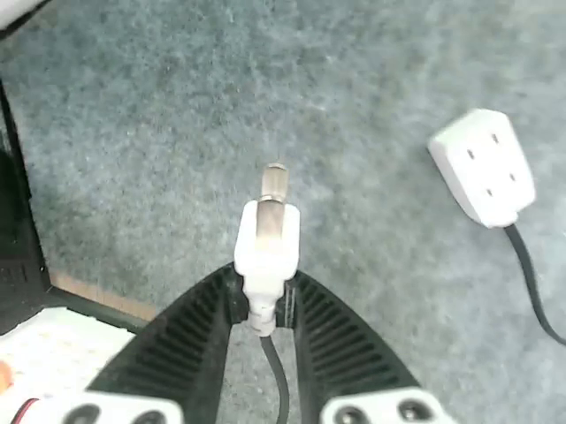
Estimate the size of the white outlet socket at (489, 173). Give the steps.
Actual span: about 5.8 cm
Edges: (459, 118), (515, 221)
Span in pixels = sqrt((515 - 459)^2 + (221 - 118)^2) = 117 px
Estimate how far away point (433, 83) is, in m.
0.181
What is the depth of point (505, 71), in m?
0.183
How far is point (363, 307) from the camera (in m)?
0.213
